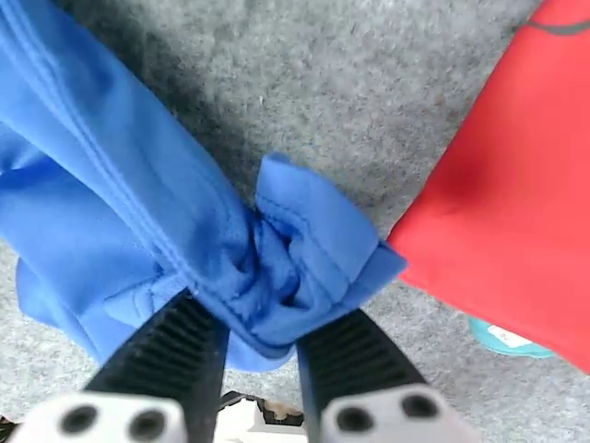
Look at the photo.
Q: Point (91,426): less than 10 centimetres from camera?
A: yes
Q: what depth is point (414,67) at
A: 14.5 centimetres
Q: What depth does the camera see point (580,89) at?
A: 11.6 centimetres
Q: Point (407,21) — depth?
A: 13.7 centimetres
Q: Tell me the distance from the viewpoint to point (542,203).
A: 13.0 centimetres
Q: Distance between point (300,24) and point (542,203) please
A: 9.6 centimetres
Q: From where this photo was taken, how far away is point (300,24)?
A: 13.9 centimetres
Q: Tell me how far into the scene point (588,118) sits, measured from the camera.
A: 11.8 centimetres
